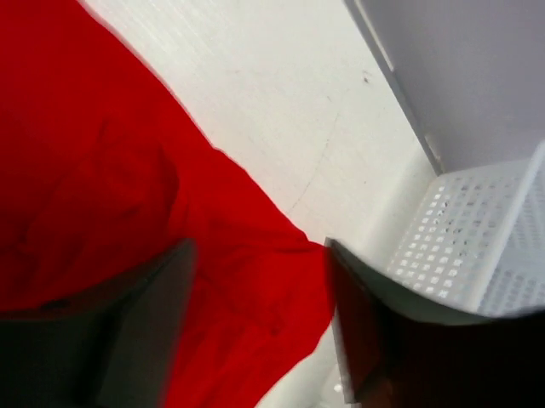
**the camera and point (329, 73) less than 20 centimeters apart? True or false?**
false

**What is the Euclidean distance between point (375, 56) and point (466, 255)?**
19.2 centimeters

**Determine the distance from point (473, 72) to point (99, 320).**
33.8 centimeters

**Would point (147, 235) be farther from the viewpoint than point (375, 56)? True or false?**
false

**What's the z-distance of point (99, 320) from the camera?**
6.9 centimeters

